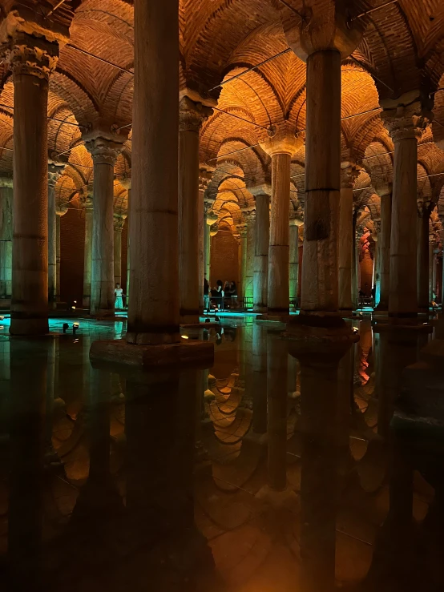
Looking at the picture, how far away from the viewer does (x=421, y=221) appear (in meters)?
21.1

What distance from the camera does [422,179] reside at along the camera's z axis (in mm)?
21516

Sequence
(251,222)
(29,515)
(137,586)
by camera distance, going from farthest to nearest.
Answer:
(251,222), (29,515), (137,586)

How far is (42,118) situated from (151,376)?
21.0 feet

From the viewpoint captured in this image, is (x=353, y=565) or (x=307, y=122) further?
(x=307, y=122)

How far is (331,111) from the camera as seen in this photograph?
827 centimetres

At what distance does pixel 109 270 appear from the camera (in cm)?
1374

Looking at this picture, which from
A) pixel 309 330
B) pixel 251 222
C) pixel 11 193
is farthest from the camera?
pixel 251 222

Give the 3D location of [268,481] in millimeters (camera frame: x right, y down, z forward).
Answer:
(232, 920, 2176)

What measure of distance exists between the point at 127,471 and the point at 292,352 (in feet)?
16.7

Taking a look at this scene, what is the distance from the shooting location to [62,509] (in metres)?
1.86

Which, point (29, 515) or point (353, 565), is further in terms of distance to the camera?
point (29, 515)

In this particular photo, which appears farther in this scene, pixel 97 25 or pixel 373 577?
pixel 97 25

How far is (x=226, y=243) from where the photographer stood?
37562mm

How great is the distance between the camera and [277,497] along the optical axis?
2014mm

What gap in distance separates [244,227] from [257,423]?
26.2 meters

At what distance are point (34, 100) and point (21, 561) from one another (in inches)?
351

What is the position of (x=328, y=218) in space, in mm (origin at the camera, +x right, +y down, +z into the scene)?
(1964, -1438, 8133)

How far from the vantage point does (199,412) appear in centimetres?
339

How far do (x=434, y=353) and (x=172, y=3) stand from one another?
208 inches

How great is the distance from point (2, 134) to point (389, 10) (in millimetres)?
15466

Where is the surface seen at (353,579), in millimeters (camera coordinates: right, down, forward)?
(432, 934, 1448)

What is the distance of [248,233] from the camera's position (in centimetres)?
2575
